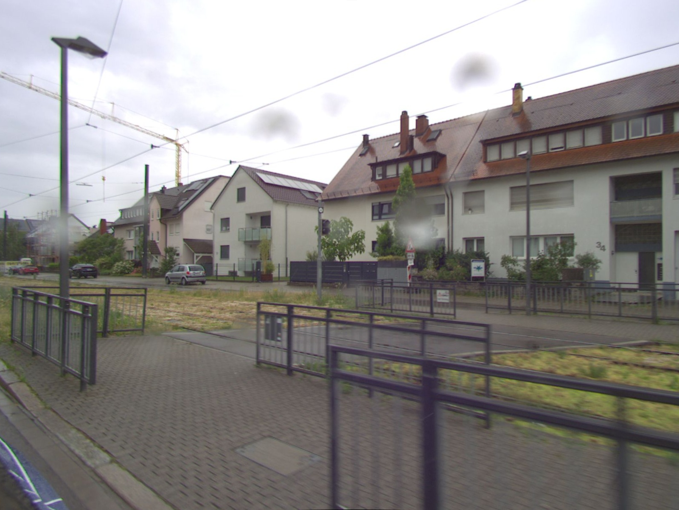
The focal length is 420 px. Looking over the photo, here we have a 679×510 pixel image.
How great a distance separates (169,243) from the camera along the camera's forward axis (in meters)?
51.8

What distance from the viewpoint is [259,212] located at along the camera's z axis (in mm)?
40755

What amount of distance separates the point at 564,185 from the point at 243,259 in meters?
29.7

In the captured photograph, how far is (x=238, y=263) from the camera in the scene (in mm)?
42226

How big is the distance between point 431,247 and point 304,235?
65.1 feet

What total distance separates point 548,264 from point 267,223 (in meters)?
27.2

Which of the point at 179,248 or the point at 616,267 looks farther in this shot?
the point at 179,248

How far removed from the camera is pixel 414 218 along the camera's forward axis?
78.3 ft

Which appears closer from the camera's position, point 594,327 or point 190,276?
point 594,327

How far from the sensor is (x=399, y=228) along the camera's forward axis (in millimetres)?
23910

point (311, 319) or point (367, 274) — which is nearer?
point (311, 319)

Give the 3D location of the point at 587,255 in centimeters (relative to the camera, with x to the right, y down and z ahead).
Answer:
(1160, 4, 1938)

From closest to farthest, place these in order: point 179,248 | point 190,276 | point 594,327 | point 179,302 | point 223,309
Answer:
point 594,327 < point 223,309 < point 179,302 < point 190,276 < point 179,248

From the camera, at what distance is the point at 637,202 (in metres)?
19.8

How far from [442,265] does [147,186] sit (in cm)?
3286

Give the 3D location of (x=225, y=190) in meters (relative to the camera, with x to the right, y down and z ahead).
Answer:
(-11.94, -6.52, 44.71)

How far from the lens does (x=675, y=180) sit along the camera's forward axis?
18822mm

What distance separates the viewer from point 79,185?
39.6 m

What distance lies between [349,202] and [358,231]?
245cm

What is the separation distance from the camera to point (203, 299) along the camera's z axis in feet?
61.4

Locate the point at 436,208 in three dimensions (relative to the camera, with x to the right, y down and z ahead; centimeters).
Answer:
(629, -296, 2728)

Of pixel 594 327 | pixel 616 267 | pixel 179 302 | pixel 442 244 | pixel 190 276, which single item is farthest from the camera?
pixel 190 276

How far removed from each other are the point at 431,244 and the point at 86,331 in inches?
784
